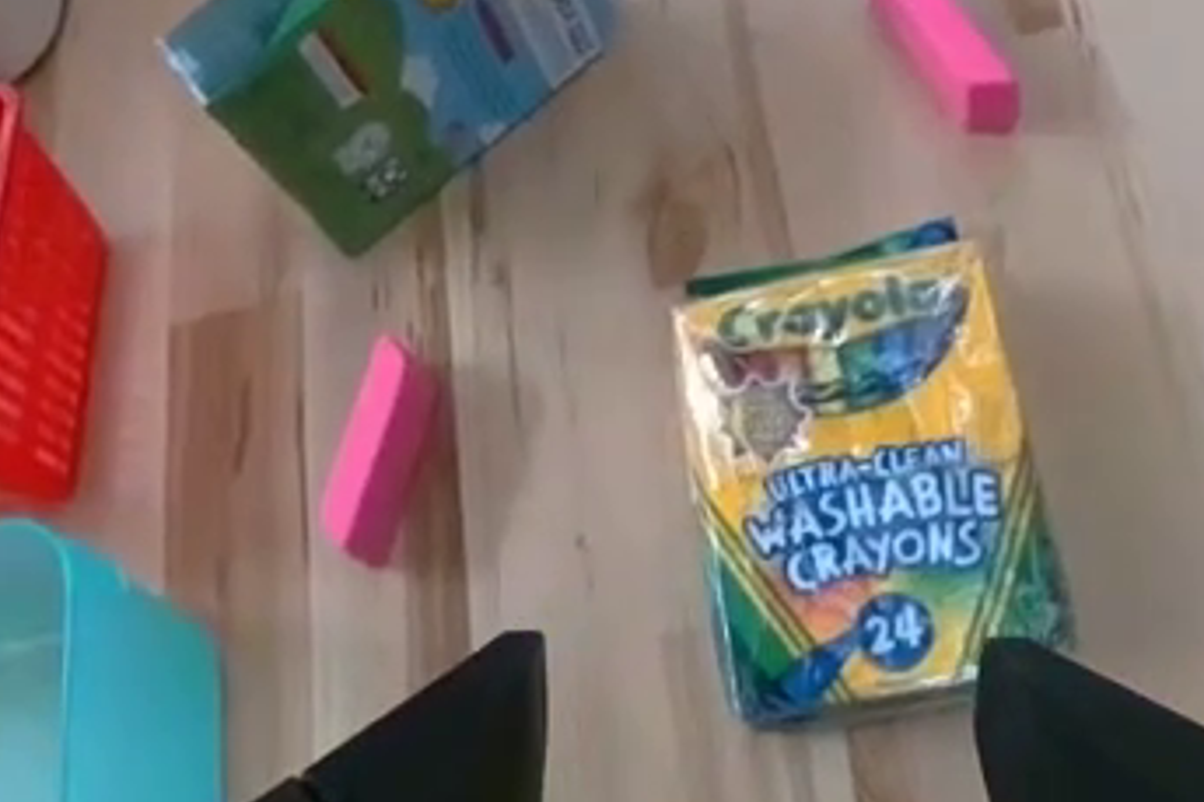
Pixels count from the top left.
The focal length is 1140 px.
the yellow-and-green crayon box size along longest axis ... 0.10 metres
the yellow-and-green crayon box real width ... 0.07 metres
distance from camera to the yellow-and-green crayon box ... 0.24 metres
